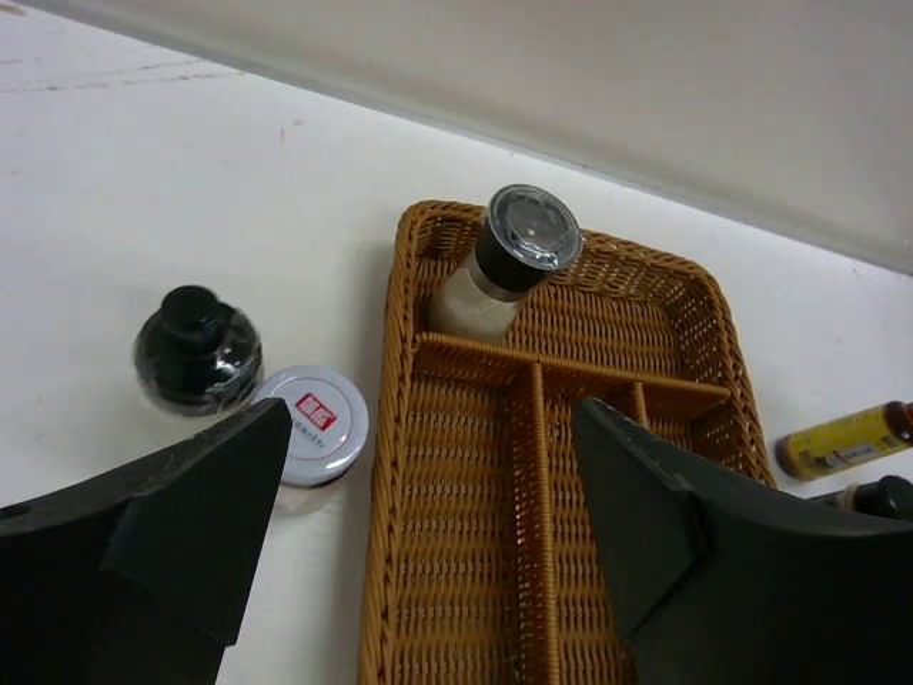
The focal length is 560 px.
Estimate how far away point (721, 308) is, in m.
0.474
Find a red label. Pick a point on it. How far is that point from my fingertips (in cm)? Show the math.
Where the fingertips would meet: pixel (428, 412), depth ~ 14.9 cm
Red label: pixel (308, 406), depth ~ 28.7 cm
Ahead = object depth - fingertip depth = 28.7 - 14.9 = 13.8 cm
Right of the fingertips ~ -6.6 cm
Down from the fingertips ~ 1.2 cm
Straight-line distance = sqrt(ahead**2 + right**2 + down**2) = sqrt(13.8**2 + (-6.6)**2 + 1.2**2) = 15.3 cm
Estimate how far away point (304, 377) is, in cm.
29.3
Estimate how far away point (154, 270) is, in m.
0.393
